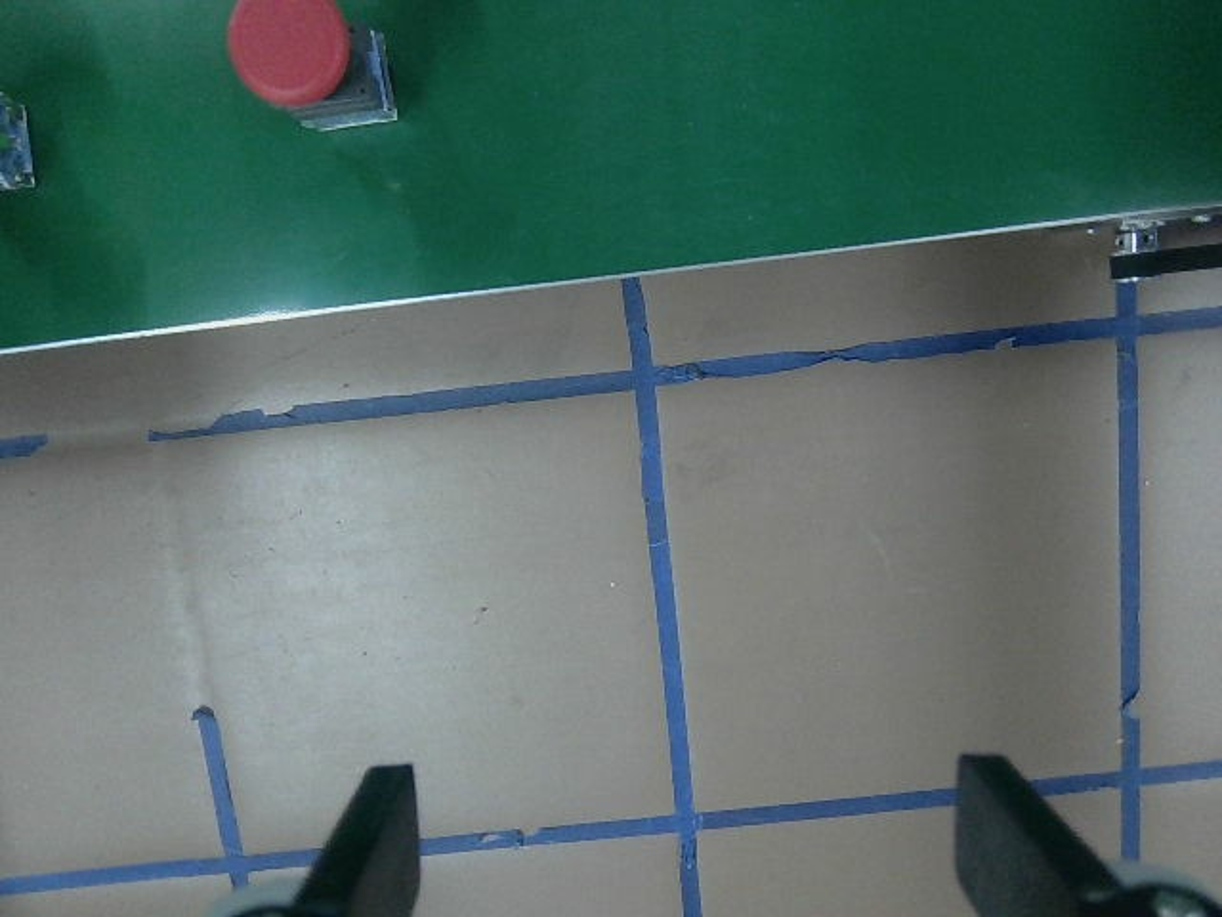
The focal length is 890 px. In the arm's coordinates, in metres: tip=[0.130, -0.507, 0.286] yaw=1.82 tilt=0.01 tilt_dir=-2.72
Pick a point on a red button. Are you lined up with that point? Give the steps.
Red button: pixel (291, 48)
Spot straight below the gripper: (645, 522)
Gap right in the picture ~ -0.118 m
Gap up in the picture ~ 0.185 m
Picture right, in the arm's axes = (cos(yaw), sin(yaw)) = (cos(1.82), sin(1.82)) = (-0.247, 0.969)
Picture up, in the arm's axes = (-sin(yaw), cos(yaw)) = (-0.969, -0.247)
Move = gap right * picture right + gap up * picture up = -0.118 * (-0.247, 0.969) + 0.185 * (-0.969, -0.247) = (-0.150, -0.160) m
Goal = tip + move = (0.130, -0.507) + (-0.150, -0.160) = (-0.020, -0.667) m
Distance to move = sqrt((-0.150)**2 + (-0.160)**2) = 0.219 m
Lined up (within 0.02 m)? 0.219 >= 0.02, so no
